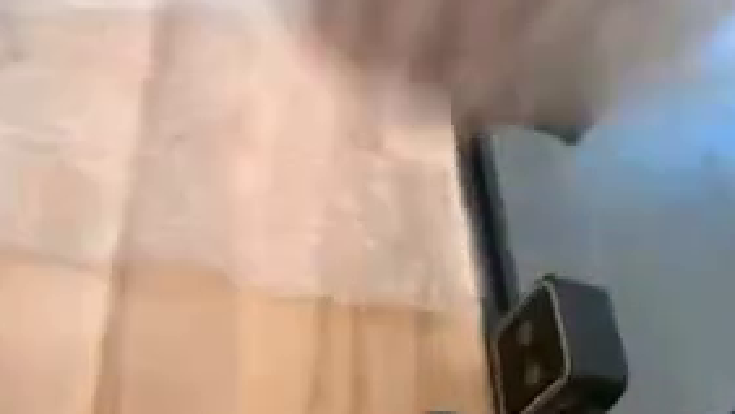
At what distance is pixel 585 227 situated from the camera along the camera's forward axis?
1478 millimetres

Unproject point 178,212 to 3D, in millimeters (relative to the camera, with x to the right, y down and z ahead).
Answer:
(-69, 3, 332)

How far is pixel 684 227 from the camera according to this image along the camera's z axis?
1574 mm

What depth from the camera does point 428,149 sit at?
15.88 inches

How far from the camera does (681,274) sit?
4.834 feet

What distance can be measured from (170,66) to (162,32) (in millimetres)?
22

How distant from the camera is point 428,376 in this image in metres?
0.316

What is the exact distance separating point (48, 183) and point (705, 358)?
125.9 centimetres

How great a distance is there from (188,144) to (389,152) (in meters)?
0.088

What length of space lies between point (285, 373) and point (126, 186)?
0.312 ft

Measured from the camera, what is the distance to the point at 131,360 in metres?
0.285

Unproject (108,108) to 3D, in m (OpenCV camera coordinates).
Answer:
(-0.100, -0.037, 0.358)

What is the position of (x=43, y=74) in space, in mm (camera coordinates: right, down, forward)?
(-124, -50, 359)

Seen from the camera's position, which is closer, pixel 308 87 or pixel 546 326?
pixel 546 326

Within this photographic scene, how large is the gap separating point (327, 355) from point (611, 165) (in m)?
1.413

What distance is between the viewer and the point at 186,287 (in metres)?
0.310

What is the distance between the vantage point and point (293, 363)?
302 mm

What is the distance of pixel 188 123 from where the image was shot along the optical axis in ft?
1.200

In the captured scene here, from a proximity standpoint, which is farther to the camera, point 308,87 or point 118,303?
point 308,87
